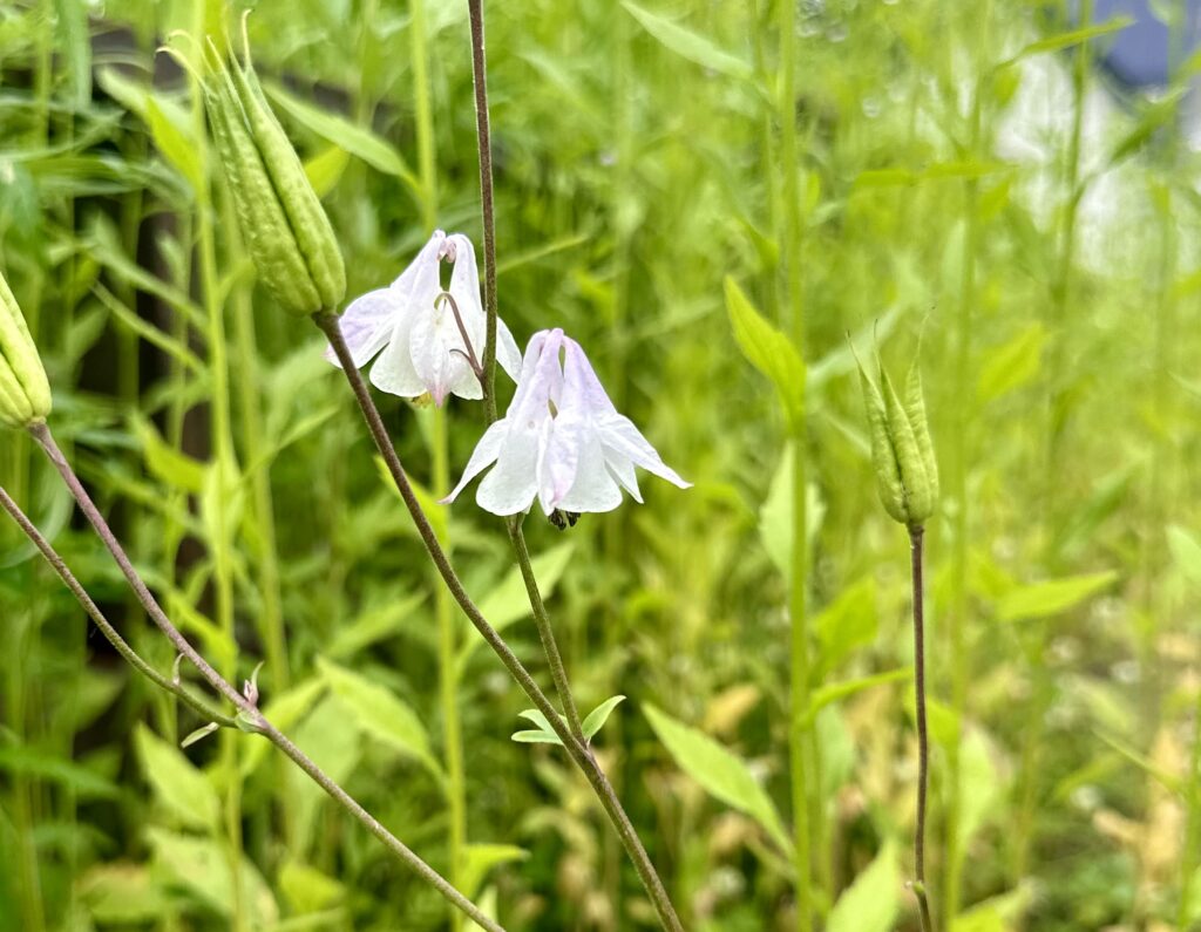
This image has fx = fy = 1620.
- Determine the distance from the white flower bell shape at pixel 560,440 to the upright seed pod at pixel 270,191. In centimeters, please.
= 4.7
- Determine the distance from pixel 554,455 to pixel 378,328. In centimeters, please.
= 3.3
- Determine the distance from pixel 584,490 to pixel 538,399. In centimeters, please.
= 1.3
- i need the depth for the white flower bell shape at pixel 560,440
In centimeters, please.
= 20.4
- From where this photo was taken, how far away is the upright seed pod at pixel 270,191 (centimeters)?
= 18.5
